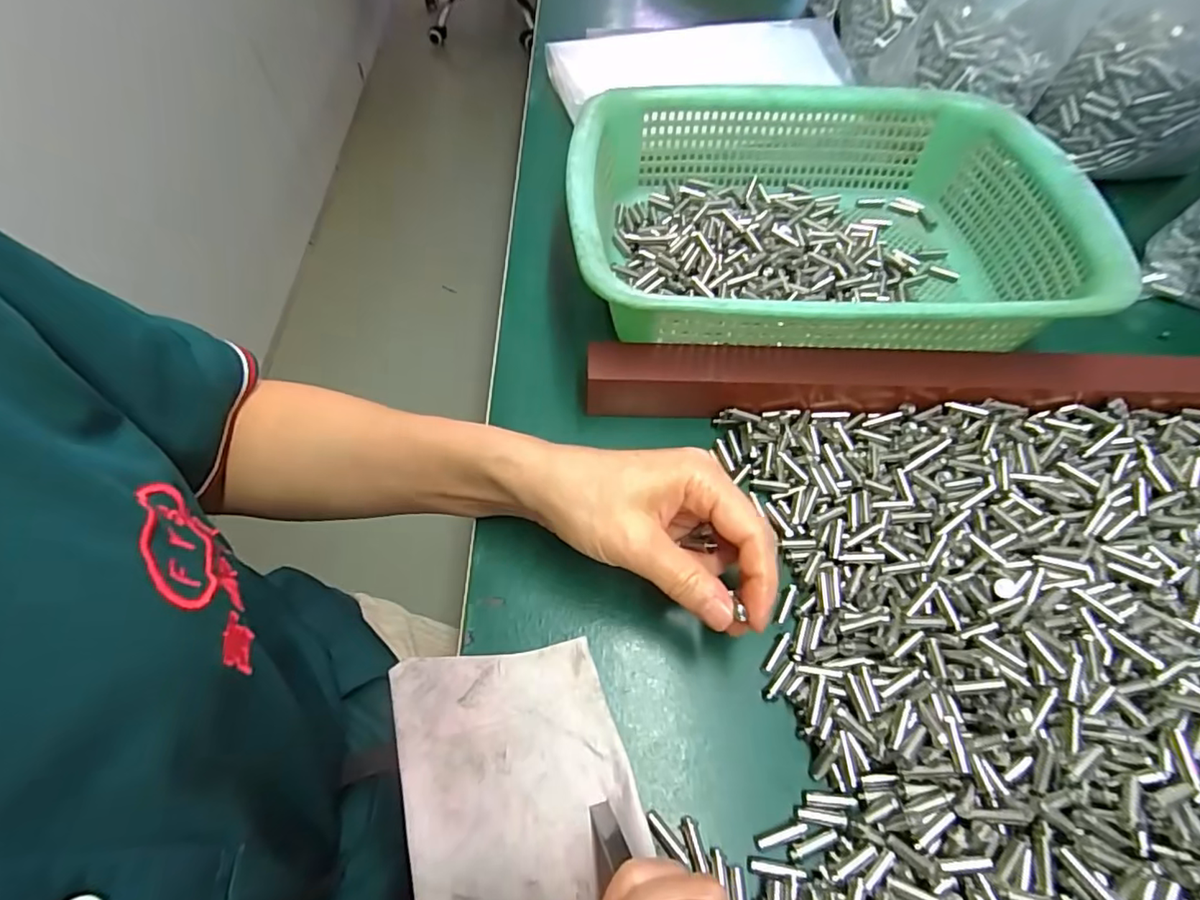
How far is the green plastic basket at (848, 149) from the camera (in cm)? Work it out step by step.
Opposite edges: (567, 217), (1115, 217)
Real span ≈ 34.7 cm
Apparent span = 1115 - 567 = 548 px
Focal length ≈ 560 px
Distance from the camera = focal length · real span / apparent span = 560 · 34.7 / 548 = 35.5 cm
